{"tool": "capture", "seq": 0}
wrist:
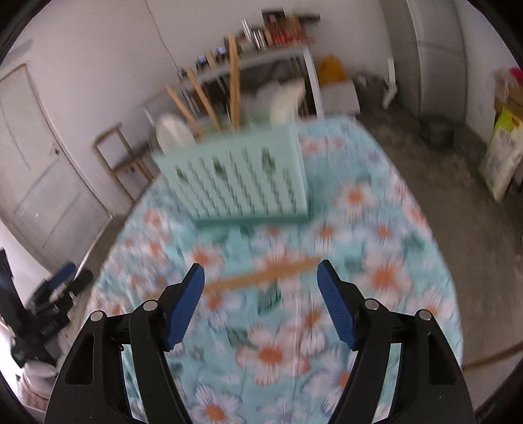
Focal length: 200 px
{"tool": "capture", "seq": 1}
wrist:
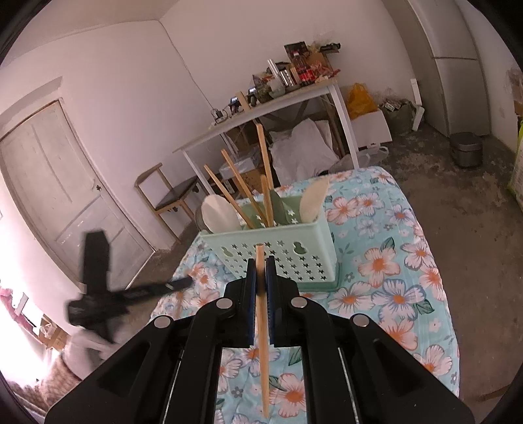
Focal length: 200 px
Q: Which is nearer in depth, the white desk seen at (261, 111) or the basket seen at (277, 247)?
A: the basket
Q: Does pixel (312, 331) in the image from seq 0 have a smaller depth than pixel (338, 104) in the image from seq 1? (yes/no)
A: yes
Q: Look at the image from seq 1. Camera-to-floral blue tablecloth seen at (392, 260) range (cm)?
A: 25.2 cm
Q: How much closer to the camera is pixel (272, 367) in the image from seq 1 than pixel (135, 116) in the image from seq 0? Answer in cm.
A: 133.1 cm
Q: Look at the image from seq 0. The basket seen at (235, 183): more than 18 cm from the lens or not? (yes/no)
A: yes
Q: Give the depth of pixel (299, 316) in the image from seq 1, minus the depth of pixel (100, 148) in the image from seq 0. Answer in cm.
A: -116.2 cm
